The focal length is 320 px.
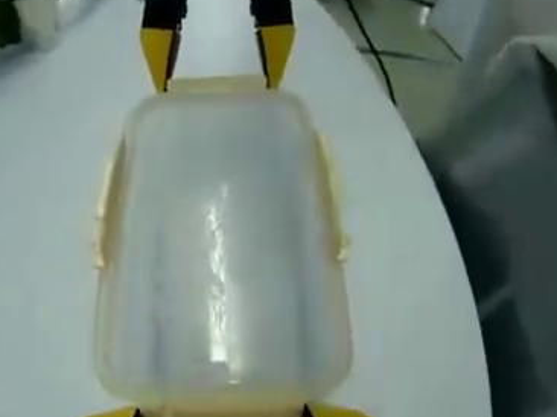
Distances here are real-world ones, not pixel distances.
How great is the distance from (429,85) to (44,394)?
2317 mm

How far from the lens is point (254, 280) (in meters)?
0.184

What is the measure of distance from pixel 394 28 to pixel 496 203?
8.827 ft

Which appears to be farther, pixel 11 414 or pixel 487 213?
pixel 487 213

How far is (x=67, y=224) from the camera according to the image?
23.3 centimetres

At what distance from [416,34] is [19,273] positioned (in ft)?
9.967

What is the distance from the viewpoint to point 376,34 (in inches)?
85.76

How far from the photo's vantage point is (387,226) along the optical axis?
265 mm

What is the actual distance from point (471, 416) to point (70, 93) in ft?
1.771

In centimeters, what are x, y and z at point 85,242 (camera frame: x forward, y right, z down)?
(22.6, -15.4, 2.4)

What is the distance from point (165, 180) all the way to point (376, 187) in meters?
0.182

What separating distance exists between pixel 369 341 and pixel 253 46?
1.229ft

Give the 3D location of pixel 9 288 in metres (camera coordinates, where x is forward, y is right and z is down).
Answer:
(0.195, -0.223, 0.060)

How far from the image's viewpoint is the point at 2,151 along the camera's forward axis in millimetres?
274

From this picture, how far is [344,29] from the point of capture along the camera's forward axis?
2.128 m

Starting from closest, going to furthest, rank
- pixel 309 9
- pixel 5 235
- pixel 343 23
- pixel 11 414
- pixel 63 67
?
pixel 11 414 → pixel 5 235 → pixel 63 67 → pixel 309 9 → pixel 343 23

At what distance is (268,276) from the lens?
0.614 feet

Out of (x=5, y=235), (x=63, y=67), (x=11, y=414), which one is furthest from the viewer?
(x=63, y=67)

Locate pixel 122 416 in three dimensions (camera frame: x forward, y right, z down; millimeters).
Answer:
(78, -48, 66)

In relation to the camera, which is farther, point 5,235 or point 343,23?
point 343,23

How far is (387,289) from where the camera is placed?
0.234 metres

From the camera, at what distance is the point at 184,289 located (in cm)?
17.6

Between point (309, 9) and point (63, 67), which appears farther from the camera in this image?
point (309, 9)
